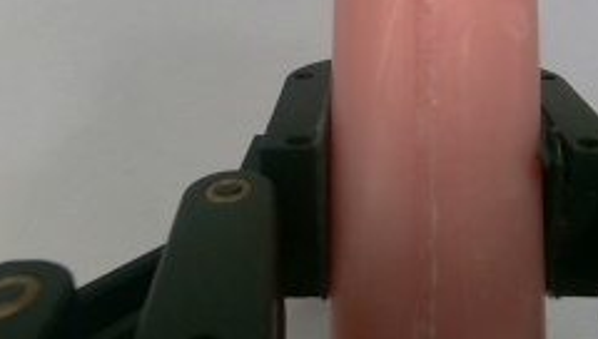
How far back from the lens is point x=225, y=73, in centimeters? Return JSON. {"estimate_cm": 16.0}
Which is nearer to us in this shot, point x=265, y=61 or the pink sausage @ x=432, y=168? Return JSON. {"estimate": "pink sausage @ x=432, y=168"}
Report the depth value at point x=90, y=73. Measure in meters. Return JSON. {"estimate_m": 0.161}
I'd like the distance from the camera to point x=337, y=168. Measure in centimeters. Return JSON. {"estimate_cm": 8.5}
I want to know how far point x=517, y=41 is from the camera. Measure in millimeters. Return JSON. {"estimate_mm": 76}
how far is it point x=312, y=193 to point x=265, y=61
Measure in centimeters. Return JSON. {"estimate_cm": 8.7}
